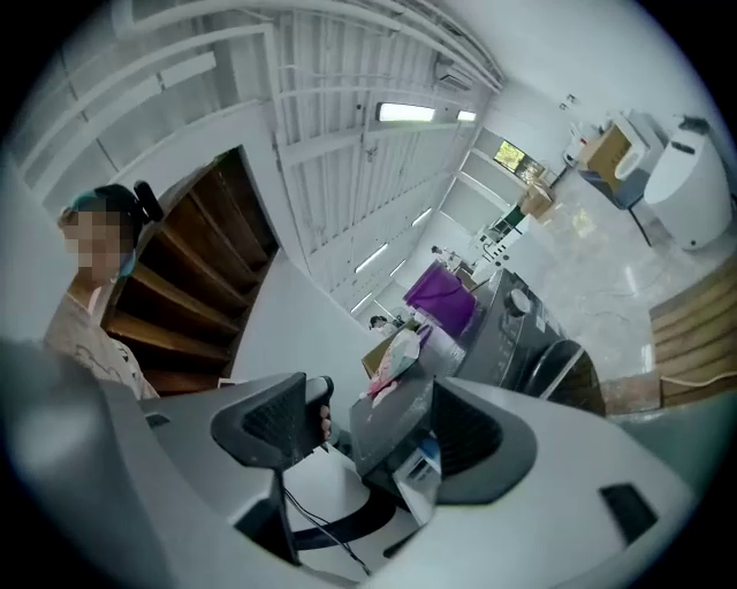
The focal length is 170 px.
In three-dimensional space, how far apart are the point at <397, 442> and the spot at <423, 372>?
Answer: approx. 19.7 cm
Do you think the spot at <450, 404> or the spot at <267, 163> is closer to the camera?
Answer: the spot at <450, 404>
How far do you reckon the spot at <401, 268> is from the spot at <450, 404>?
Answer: approx. 591.8 cm
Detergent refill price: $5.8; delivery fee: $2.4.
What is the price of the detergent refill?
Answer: $5.8
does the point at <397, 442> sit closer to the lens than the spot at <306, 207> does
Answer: yes
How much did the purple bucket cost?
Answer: Can't tell from the photo.
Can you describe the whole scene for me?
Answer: This is a wide fisheye view of a bright indoor space with white walls, long ceiling lights and a shiny floor. A dark machine with a purple bucket on top stands near the middle, and a person wearing something on their head is at the left by some brown wooden steps. Farther back there are cardboard boxes and white equipment, and the gripper's grey and black parts fill the bottom of the view.
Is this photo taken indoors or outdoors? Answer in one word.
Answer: Indoors
